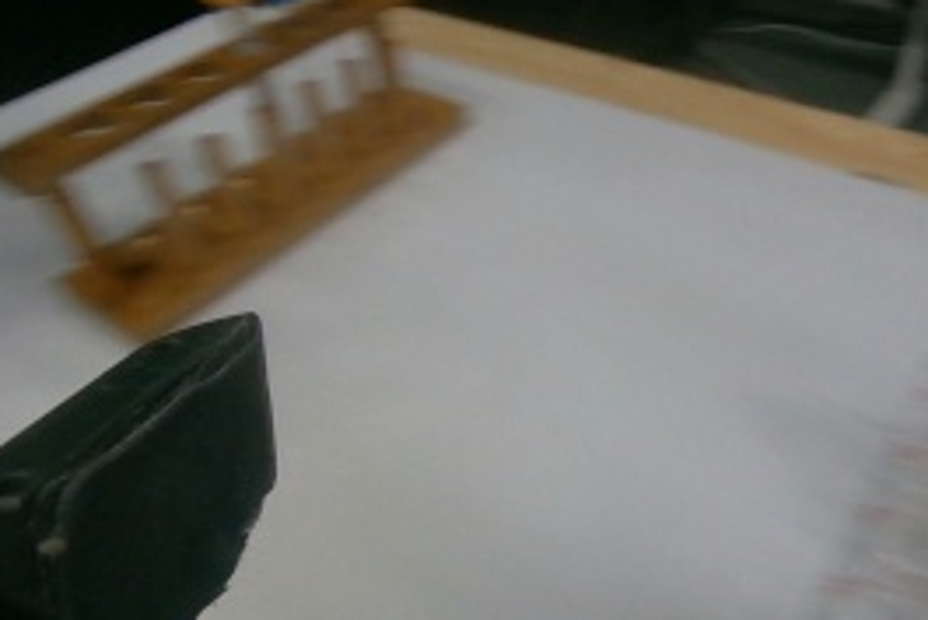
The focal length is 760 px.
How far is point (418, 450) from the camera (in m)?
0.306
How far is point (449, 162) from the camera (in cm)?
46.1
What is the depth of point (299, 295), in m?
0.378
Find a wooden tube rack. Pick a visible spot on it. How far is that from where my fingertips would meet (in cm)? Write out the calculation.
Where the fingertips would meet: pixel (622, 345), depth ~ 11.2 cm
Wooden tube rack: pixel (148, 274), depth ~ 37.1 cm
Forward = object depth - fingertip depth = 37.1 - 11.2 = 25.9 cm
Right of the fingertips ~ -21.1 cm
Down from the fingertips ~ -1.9 cm
Total distance = sqrt(forward**2 + right**2 + down**2) = sqrt(25.9**2 + (-21.1)**2 + (-1.9)**2) = 33.5 cm
